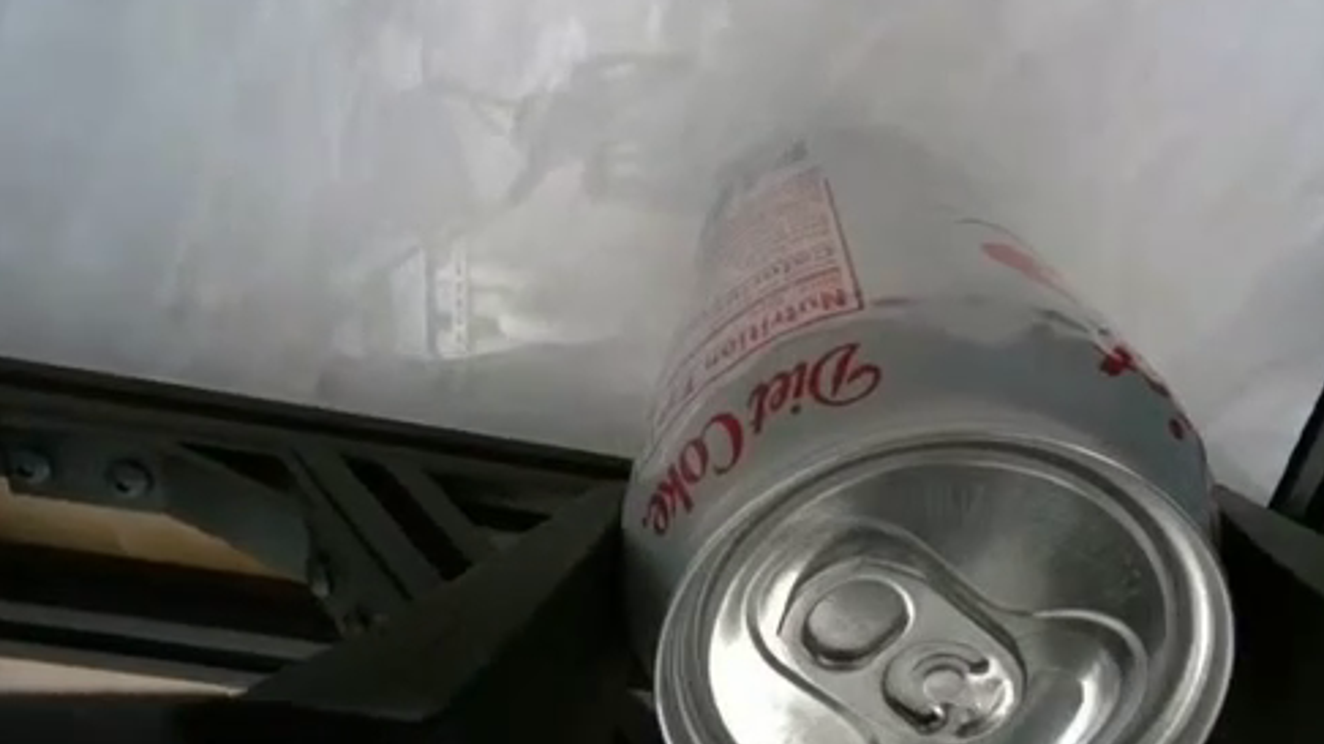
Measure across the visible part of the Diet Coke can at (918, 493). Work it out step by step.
Real size ≈ 5.3 cm
Endpoints: (630, 493), (1213, 493)
Size in pixels = 1213 − 630 = 583 px
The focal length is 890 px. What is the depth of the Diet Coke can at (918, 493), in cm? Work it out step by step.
Distance from the camera = focal length × real size ÷ size in pixels = 890 × 5.3 ÷ 583 = 8.1 cm
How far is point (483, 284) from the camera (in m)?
0.194
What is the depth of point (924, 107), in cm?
17.9
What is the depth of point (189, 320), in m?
0.196
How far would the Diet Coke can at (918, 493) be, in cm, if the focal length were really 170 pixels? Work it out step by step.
Distance from the camera = focal length × real size ÷ size in pixels = 170 × 5.3 ÷ 583 = 1.5 cm
